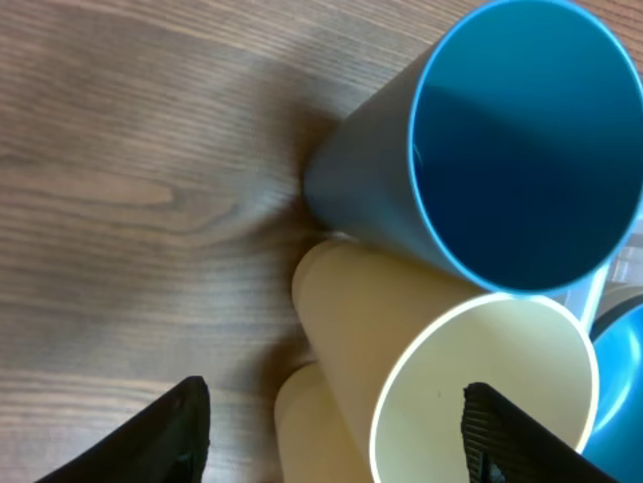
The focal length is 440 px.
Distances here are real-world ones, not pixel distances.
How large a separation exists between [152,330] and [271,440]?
4.56 inches

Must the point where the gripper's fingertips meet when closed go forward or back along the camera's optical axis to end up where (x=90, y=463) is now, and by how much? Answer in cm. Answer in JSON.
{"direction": "back", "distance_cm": 3.5}

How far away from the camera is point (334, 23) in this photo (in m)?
0.27

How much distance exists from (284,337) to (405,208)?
190mm

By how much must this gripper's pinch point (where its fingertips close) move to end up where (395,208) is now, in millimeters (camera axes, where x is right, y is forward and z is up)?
(21, 44, 44)

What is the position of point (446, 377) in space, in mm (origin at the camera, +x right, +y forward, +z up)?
(61, 209, -66)

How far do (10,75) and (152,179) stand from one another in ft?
0.28

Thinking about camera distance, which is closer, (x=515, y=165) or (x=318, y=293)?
(x=515, y=165)

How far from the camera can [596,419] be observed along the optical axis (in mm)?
341

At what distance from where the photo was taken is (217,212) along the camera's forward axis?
0.893 feet

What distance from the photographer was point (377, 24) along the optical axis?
27.8 centimetres

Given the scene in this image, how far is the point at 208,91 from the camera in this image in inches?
10.19

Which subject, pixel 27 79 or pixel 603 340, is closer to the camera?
pixel 27 79

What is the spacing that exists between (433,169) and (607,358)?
0.22 metres

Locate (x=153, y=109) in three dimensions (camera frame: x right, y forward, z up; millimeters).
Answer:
(-96, 253, 76)

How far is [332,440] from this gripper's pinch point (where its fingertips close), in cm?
13.9

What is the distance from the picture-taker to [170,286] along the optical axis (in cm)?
27.3

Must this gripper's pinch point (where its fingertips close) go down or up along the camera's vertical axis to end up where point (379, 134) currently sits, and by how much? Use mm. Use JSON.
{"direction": "up", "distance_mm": 70}

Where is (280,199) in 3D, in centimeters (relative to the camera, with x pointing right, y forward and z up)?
(-2.6, 28.1, 2.7)

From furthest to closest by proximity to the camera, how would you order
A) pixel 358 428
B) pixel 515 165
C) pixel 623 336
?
pixel 623 336, pixel 515 165, pixel 358 428

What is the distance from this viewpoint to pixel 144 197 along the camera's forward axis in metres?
0.26

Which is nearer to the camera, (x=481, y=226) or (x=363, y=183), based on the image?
(x=363, y=183)

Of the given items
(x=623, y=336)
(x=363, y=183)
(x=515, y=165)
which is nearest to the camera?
(x=363, y=183)

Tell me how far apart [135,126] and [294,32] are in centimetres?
10.9

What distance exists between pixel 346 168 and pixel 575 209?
9.0 centimetres

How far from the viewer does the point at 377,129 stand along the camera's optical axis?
0.15 m

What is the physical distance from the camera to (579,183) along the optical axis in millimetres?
160
